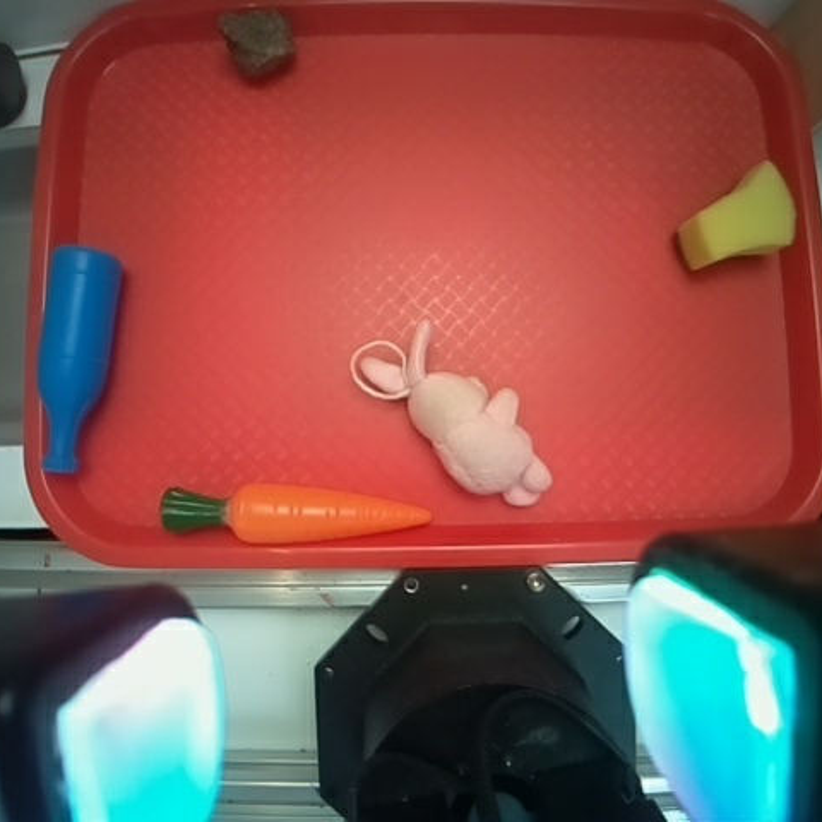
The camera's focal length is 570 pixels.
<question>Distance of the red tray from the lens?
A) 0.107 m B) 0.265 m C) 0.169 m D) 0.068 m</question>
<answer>B)</answer>
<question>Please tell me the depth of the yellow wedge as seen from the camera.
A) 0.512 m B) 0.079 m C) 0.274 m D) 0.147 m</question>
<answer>C)</answer>
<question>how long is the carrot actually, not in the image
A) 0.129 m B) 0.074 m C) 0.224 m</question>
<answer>A)</answer>
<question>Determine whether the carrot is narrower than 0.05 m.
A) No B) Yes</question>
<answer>B)</answer>
